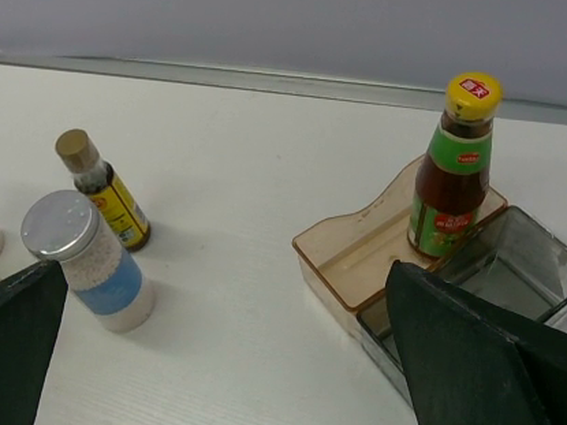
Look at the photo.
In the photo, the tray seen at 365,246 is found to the right of the gripper.
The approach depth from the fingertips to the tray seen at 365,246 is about 8.2 inches.
